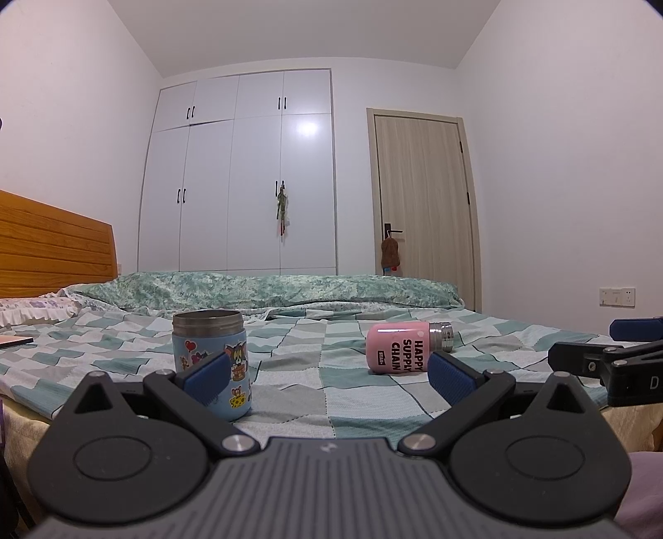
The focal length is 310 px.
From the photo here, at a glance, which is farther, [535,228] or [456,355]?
[535,228]

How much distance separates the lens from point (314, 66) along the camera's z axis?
2.429 m

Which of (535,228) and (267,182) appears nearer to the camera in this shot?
(535,228)

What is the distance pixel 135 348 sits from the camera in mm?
567

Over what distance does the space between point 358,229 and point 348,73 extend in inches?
60.45

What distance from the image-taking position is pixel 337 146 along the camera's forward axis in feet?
7.918

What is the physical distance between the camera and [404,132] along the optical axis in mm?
2441

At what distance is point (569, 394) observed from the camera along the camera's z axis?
0.223 ft

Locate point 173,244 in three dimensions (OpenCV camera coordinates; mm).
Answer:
(-1304, -266, 2338)

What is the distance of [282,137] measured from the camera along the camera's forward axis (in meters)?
2.396

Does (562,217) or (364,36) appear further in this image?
(364,36)

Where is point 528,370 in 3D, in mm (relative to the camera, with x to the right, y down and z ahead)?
(285, 134, 363)

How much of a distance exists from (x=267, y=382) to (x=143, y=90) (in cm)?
297.9

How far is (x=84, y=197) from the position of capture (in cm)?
155.0

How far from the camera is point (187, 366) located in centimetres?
26.7

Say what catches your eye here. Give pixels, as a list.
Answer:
- blue cartoon cup (213,345)

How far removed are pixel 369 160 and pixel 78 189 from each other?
2234 millimetres

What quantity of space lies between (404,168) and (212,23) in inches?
83.37
